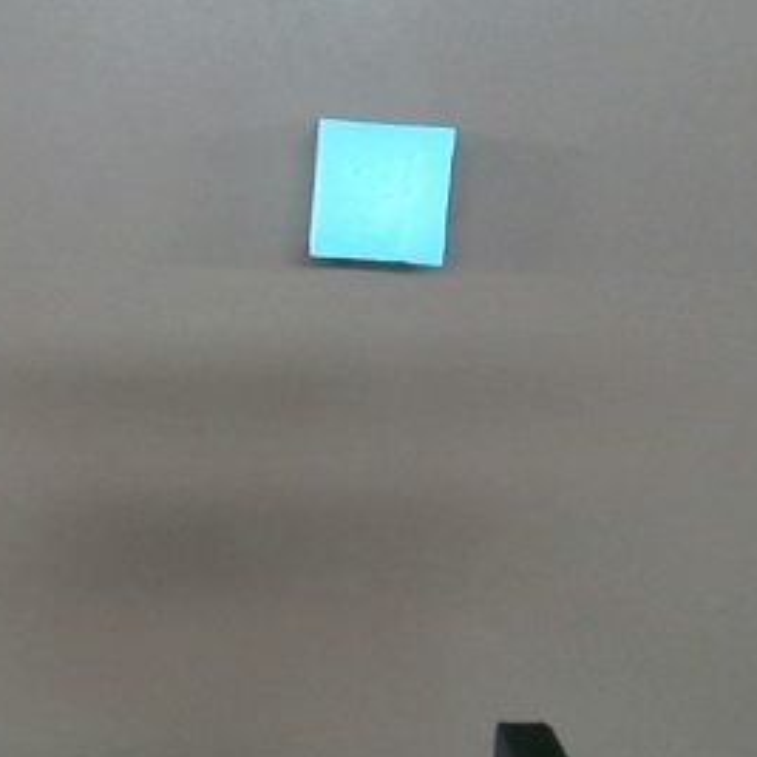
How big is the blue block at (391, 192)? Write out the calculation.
Actual size: about 6.2 cm
Opposite edges: (315, 187), (448, 197)
Apparent size = sqrt((448 - 315)^2 + (197 - 187)^2) = 133 px
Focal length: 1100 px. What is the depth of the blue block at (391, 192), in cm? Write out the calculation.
Distance from the camera = focal length * actual size / apparent size = 1100 * 6.2 / 133 = 51.3 cm
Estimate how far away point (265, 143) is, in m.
0.539
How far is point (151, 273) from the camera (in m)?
0.555
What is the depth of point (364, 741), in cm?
60.3
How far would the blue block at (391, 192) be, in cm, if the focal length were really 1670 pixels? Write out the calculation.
Distance from the camera = focal length * actual size / apparent size = 1670 * 6.2 / 133 = 77.8 cm
